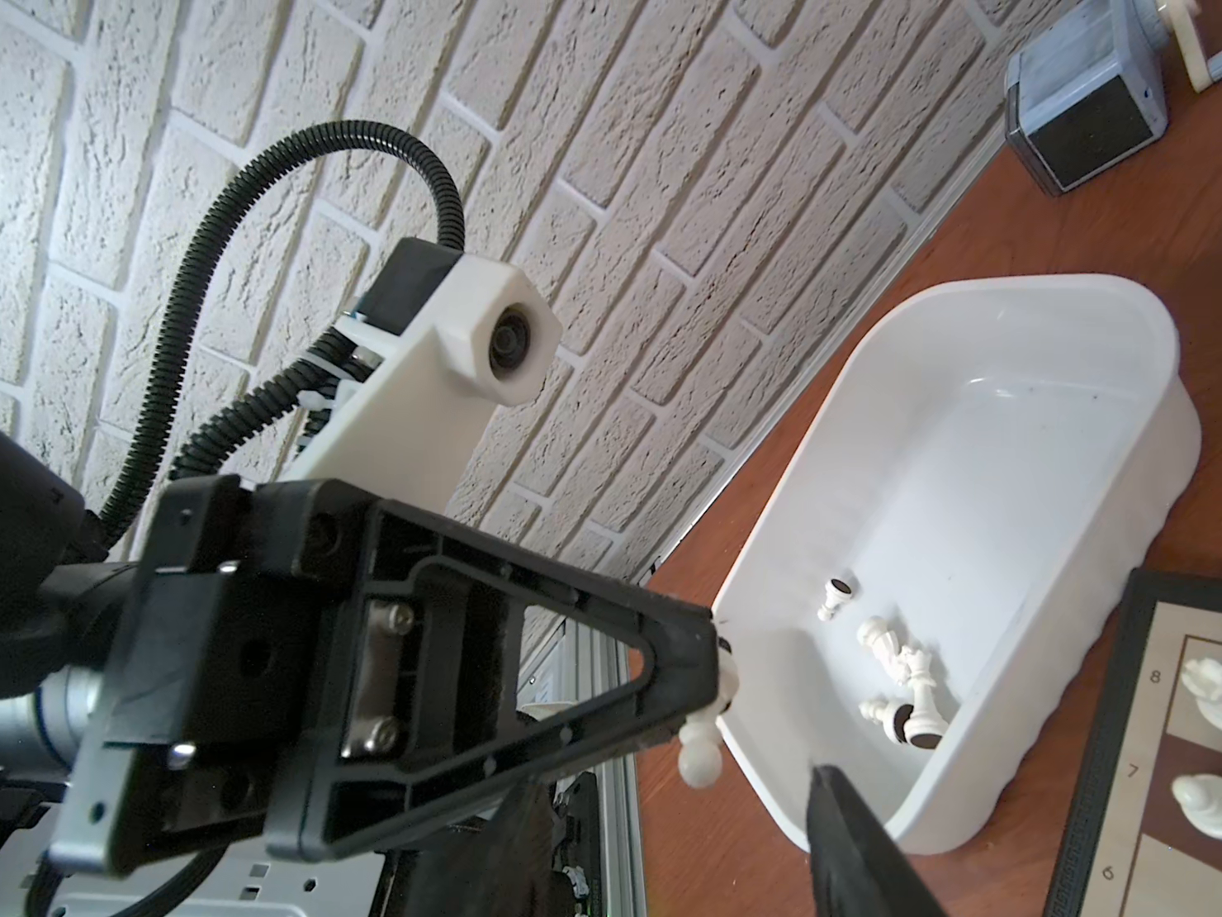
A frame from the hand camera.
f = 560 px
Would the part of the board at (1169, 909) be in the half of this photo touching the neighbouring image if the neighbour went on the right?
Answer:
yes
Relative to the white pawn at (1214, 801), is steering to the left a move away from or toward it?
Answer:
away from
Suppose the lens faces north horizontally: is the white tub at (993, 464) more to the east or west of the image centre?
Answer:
east
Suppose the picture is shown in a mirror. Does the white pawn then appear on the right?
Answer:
no
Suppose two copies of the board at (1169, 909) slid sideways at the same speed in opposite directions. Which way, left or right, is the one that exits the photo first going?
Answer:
right
